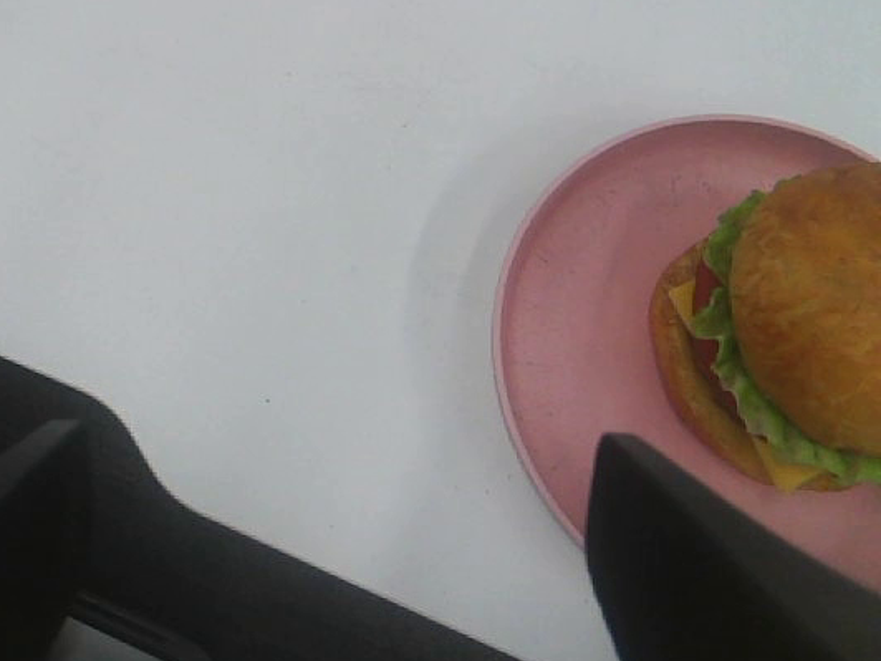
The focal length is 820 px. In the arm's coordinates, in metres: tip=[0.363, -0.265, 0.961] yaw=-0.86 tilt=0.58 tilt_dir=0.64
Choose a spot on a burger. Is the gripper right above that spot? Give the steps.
Burger: pixel (790, 325)
Spot straight below the gripper: (312, 460)
Error right in the picture ≈ 0.147 m
Error up in the picture ≈ 0.044 m
Picture right, in the arm's axes = (cos(yaw), sin(yaw)) = (cos(-0.86), sin(-0.86)) = (0.652, -0.758)
Picture up, in the arm's axes = (-sin(yaw), cos(yaw)) = (0.758, 0.652)
Move = error right × picture right + error up × picture up = 0.147 × (0.652, -0.758) + 0.044 × (0.758, 0.652) = (0.129, -0.083) m
New position = tip + move = (0.363, -0.265) + (0.129, -0.083) = (0.492, -0.348) m
Length of the move = √(0.129² + (-0.083)²) = 0.153 m
Lined up (within 0.02 m)? 0.153 ≥ 0.02, so no
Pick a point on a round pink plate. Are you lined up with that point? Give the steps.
Round pink plate: pixel (592, 302)
Spot straight below the gripper: (312, 460)
Error right in the picture ≈ 0.114 m
Error up in the picture ≈ 0.064 m
Picture right, in the arm's axes = (cos(yaw), sin(yaw)) = (cos(-0.86), sin(-0.86)) = (0.652, -0.758)
Picture up, in the arm's axes = (-sin(yaw), cos(yaw)) = (0.758, 0.652)
Move = error right × picture right + error up × picture up = 0.114 × (0.652, -0.758) + 0.064 × (0.758, 0.652) = (0.123, -0.045) m
New position = tip + move = (0.363, -0.265) + (0.123, -0.045) = (0.486, -0.310) m
Length of the move = √(0.123² + (-0.045)²) = 0.131 m
Lined up (within 0.02 m)? 0.131 ≥ 0.02, so no
